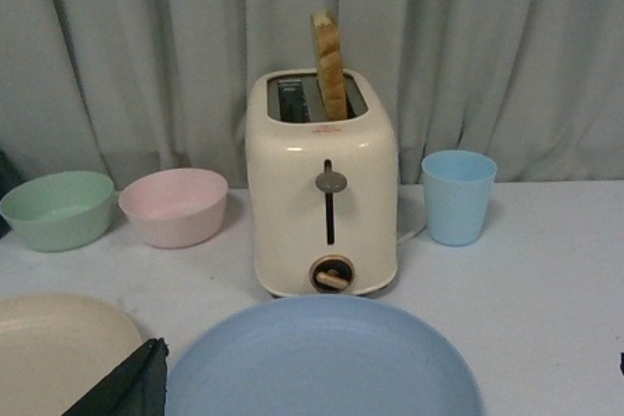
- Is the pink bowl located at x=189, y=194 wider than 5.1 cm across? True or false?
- True.
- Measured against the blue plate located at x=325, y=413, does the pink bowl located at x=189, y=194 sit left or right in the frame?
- Left.
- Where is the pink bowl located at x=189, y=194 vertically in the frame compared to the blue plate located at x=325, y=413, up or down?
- Up.
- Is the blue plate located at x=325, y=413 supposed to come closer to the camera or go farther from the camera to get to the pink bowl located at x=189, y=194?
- Farther.
